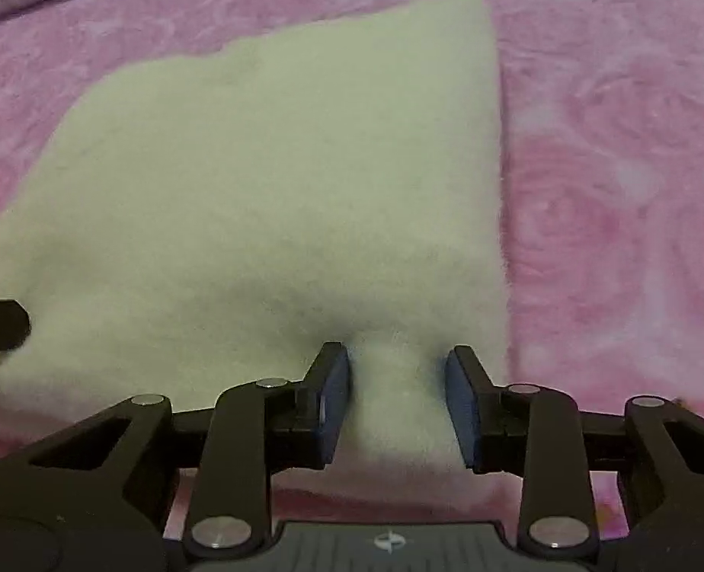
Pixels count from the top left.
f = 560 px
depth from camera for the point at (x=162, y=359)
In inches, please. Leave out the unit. 6.3
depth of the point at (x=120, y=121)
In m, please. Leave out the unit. 0.240
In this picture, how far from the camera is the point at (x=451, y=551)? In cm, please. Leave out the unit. 5.8
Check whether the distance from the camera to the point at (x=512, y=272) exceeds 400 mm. No.
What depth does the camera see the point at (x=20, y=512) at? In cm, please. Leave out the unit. 5.8
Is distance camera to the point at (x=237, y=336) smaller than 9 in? Yes.
